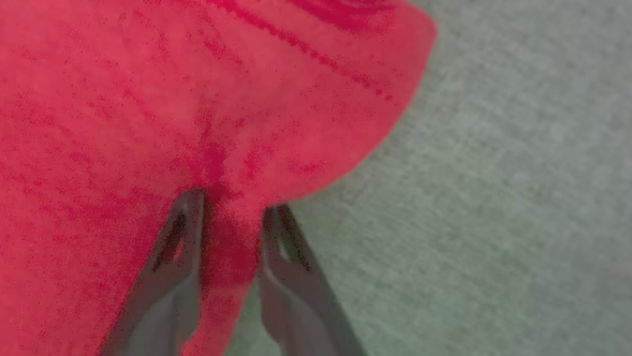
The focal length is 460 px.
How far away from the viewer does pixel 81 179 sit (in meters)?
0.09

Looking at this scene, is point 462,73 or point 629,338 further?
point 629,338

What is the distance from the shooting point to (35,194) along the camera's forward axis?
9.0cm

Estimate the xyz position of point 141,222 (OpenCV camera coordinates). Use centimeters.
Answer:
(-3.7, 1.0, 9.3)

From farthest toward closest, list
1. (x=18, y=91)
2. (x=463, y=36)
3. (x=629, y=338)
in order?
(x=629, y=338) > (x=463, y=36) > (x=18, y=91)

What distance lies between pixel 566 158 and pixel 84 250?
0.11 m

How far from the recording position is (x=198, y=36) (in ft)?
0.29

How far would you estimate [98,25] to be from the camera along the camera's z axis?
0.09m

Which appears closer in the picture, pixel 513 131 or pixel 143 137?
pixel 143 137

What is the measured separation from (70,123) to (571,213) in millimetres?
117

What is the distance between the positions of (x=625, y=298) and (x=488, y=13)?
0.259 feet

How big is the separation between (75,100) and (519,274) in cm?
10.9

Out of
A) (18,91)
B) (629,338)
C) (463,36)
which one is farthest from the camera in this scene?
(629,338)

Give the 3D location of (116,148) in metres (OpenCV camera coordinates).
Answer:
(-0.042, -0.006, 0.092)

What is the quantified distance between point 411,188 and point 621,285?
6.2cm

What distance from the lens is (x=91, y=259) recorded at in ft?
0.30

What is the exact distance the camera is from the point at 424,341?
0.12 meters

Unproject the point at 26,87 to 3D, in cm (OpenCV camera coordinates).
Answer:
(-6.1, -1.9, 8.7)

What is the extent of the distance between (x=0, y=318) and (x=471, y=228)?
0.357 ft

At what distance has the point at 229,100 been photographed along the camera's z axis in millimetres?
91

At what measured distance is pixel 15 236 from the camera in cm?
8.9

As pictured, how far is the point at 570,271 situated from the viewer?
0.12 meters
